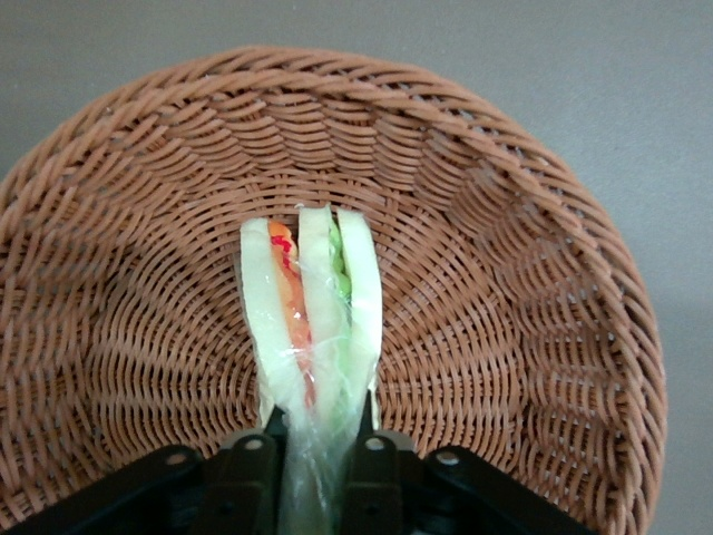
distance between the surface at column 686, row 281 and the surface at column 299, row 22 - 227 mm.
depth reading for the basket wall at column 501, row 279 - 198 mm.
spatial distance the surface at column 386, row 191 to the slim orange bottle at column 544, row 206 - Can't see any slim orange bottle.
sandwich visible - Yes.
